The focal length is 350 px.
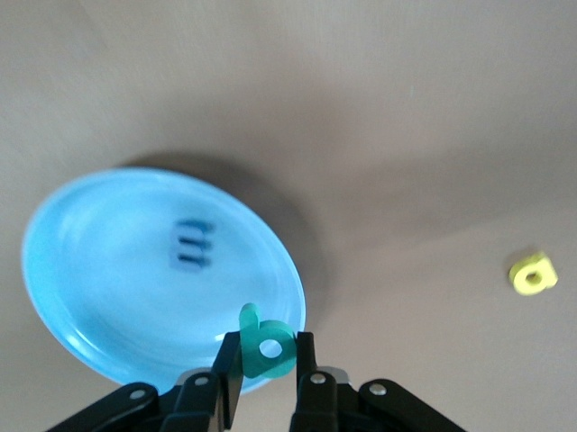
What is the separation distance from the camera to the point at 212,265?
9.84 inches

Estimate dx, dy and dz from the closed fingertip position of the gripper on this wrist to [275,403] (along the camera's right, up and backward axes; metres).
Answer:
(-0.004, -0.107, -0.154)

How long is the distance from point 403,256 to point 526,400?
0.606ft

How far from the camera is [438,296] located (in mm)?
252

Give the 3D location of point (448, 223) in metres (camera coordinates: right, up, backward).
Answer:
(0.102, -0.002, -0.226)

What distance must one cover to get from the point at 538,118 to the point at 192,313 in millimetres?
264

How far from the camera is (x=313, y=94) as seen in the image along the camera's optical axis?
197mm

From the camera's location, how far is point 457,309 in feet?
0.838

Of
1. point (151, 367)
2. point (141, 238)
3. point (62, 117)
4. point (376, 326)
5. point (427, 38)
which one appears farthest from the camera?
point (151, 367)

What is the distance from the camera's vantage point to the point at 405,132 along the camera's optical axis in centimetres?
20.3

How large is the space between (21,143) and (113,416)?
0.206 m

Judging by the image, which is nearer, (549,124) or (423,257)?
(549,124)

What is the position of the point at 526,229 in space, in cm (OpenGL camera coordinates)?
(15.2, -0.6, -22.3)

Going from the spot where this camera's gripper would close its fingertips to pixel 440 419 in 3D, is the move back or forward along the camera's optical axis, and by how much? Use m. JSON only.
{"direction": "back", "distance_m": 0.069}

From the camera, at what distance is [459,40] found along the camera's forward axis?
18.0 cm

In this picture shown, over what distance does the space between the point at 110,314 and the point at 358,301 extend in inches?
7.67

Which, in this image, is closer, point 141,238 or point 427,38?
point 427,38

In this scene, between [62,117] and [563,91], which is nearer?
[563,91]

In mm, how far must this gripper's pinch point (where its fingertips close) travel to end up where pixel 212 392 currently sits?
55

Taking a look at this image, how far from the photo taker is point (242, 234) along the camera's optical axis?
0.234m

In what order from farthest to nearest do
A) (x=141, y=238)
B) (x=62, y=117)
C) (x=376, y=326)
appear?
(x=376, y=326), (x=141, y=238), (x=62, y=117)

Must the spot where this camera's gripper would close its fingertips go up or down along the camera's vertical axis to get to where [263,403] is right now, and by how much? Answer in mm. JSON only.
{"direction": "down", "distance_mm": 107}

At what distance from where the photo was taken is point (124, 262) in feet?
0.836

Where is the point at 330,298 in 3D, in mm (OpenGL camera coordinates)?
(29, -58, -260)

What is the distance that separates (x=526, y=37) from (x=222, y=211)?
0.635 feet

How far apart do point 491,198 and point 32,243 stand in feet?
0.974

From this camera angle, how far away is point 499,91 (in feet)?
0.619
